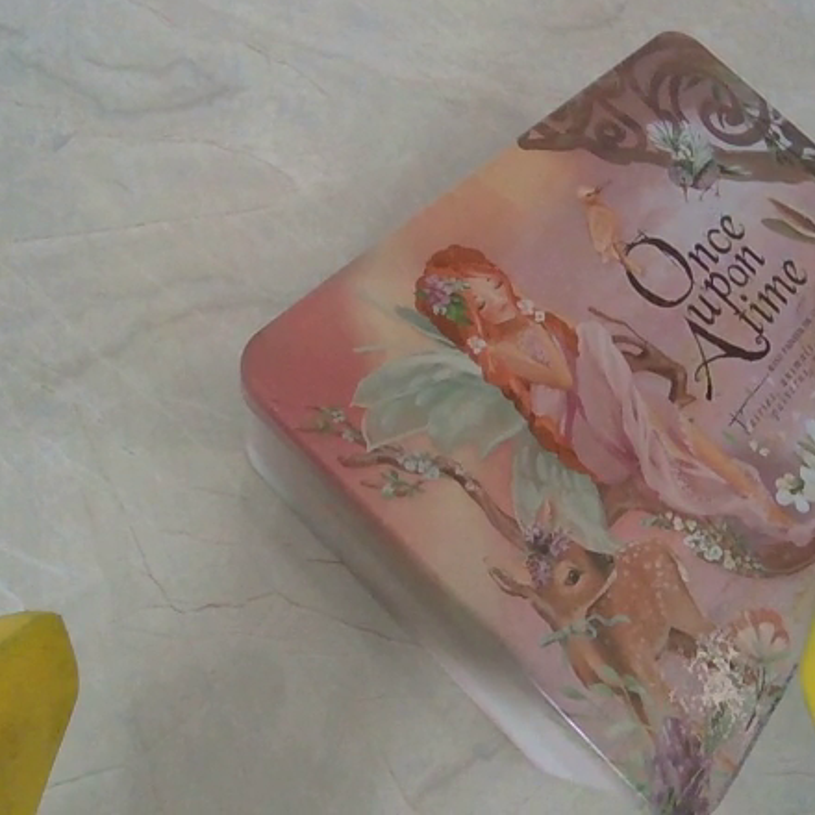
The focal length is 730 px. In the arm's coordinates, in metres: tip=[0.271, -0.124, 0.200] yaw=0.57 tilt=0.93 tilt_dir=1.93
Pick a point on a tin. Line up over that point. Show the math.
Tin: at (628, 406)
Spot straight below the gripper: (294, 692)
Error right in the picture ≈ 0.090 m
Error up in the picture ≈ 0.080 m
Picture right, in the arm's axes = (cos(yaw), sin(yaw)) = (cos(0.57), sin(0.57)) = (0.842, 0.540)
Picture up, in the arm's axes = (-sin(yaw), cos(yaw)) = (-0.540, 0.842)
Move = error right × picture right + error up × picture up = 0.090 × (0.842, 0.540) + 0.080 × (-0.540, 0.842) = (0.033, 0.116) m
Goal = tip + move = (0.271, -0.124) + (0.033, 0.116) = (0.304, -0.008) m
Distance to move = √(0.033² + 0.116²) = 0.121 m
Lined up before moving (within 0.02 m)? 0.121 ≥ 0.02, so no
